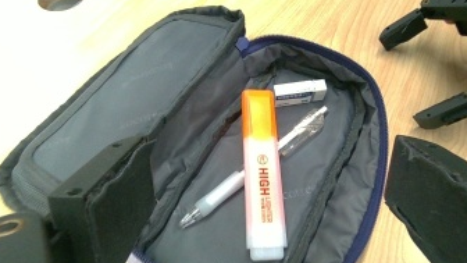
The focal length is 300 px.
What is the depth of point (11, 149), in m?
0.236
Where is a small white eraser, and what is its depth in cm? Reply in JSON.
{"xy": [306, 91], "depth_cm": 24.3}
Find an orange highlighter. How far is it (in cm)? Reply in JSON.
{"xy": [264, 203], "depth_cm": 19.5}
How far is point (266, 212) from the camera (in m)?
0.193
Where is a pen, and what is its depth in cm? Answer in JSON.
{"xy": [309, 125], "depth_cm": 24.0}
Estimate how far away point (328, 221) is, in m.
0.203
